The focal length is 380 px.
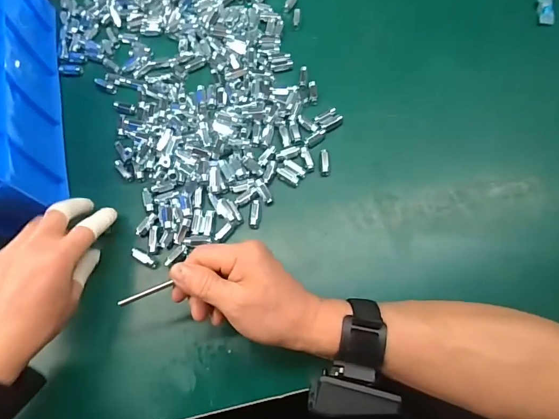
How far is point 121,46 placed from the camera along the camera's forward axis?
1.611 ft

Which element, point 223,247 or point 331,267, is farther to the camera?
point 331,267

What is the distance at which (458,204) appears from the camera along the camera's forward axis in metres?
0.411

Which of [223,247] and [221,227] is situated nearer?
[223,247]

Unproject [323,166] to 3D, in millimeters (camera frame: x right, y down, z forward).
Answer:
(48, -47, 423)

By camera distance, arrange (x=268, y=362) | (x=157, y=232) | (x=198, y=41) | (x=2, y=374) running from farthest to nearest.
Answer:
(x=198, y=41) > (x=157, y=232) > (x=268, y=362) > (x=2, y=374)

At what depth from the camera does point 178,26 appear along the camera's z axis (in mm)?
489

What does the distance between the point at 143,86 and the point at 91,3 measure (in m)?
0.158

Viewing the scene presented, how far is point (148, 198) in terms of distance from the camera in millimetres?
414

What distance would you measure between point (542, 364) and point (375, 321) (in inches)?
4.68

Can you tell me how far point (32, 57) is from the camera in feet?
1.462

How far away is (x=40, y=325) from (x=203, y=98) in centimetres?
29.0

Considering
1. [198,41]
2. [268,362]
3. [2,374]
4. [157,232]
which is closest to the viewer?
[2,374]

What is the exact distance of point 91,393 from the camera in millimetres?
375

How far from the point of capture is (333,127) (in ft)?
1.446

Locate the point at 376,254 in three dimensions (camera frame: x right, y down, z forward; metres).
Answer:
(0.098, 0.046, 0.391)

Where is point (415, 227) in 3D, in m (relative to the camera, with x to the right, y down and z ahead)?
(0.139, 0.018, 0.396)

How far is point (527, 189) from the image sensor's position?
413 millimetres

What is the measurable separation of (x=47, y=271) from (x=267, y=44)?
357 mm

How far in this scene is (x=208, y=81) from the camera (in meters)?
0.465

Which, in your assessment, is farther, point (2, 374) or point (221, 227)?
point (221, 227)

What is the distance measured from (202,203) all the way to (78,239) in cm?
12.6

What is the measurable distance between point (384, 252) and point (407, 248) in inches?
0.92
